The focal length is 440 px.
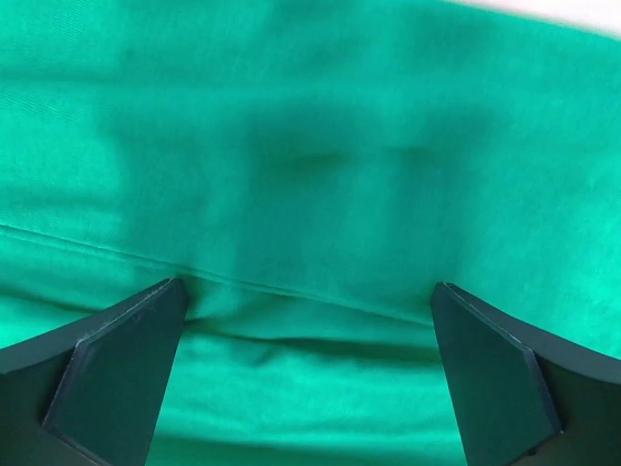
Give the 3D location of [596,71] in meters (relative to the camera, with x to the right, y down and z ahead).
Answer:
(0.086, -0.049, 0.130)

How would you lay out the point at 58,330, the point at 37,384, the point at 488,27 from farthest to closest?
the point at 488,27, the point at 58,330, the point at 37,384

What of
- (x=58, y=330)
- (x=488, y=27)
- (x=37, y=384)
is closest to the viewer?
(x=37, y=384)

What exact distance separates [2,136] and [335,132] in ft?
0.336

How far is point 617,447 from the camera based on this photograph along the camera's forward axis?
0.198 feet

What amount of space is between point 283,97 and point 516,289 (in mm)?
97

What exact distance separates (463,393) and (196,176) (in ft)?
0.333

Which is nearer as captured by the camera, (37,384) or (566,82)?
(37,384)

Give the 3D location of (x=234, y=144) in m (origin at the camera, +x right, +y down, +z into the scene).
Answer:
(-0.023, -0.027, 0.133)

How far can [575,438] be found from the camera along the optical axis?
0.225 ft

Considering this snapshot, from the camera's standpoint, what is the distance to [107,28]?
0.127m

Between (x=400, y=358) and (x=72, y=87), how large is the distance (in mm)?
135

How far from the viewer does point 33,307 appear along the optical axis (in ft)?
0.477

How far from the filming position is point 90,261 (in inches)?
5.55

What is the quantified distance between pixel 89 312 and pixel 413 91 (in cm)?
12.8

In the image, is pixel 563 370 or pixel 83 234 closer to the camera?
pixel 563 370

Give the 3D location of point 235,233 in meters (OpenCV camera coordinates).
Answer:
(-0.024, 0.000, 0.139)

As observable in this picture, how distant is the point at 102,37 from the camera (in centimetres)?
12.7

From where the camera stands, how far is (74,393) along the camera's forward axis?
8.3cm

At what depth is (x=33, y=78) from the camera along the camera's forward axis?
130 millimetres

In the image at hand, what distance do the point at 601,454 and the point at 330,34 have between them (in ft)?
0.388

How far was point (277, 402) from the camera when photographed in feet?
0.498

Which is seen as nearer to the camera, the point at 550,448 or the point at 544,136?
the point at 550,448
